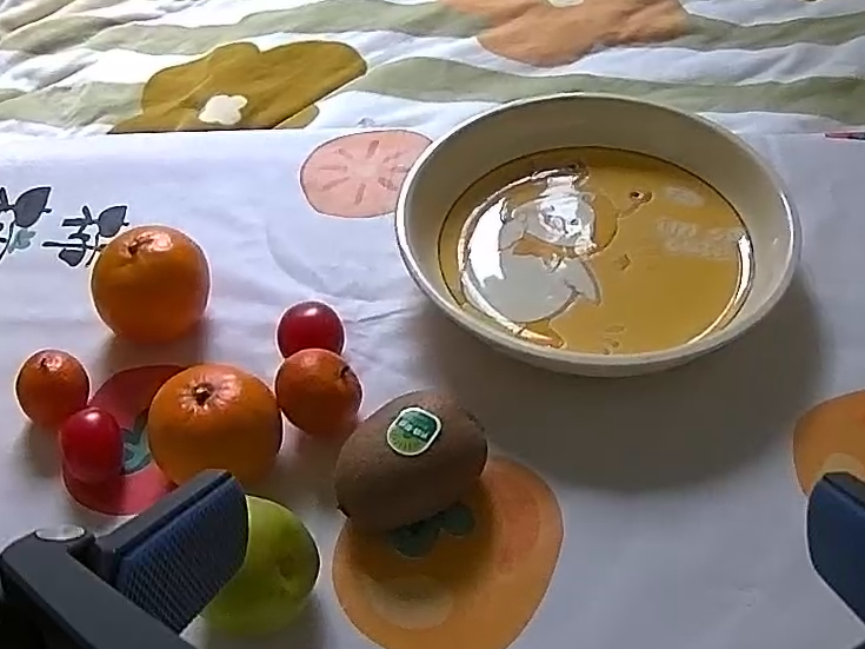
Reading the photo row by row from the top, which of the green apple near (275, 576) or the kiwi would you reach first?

the kiwi

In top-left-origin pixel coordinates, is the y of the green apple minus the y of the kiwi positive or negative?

positive

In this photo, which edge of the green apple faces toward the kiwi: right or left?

right

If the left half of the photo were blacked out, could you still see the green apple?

no

